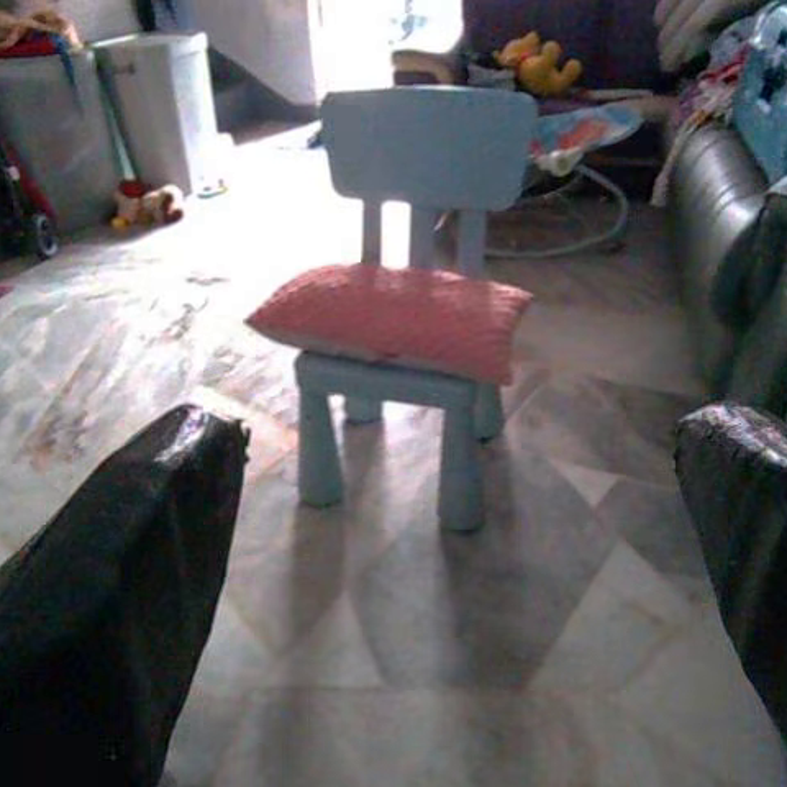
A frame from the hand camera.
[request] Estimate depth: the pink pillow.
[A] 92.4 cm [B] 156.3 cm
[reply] A
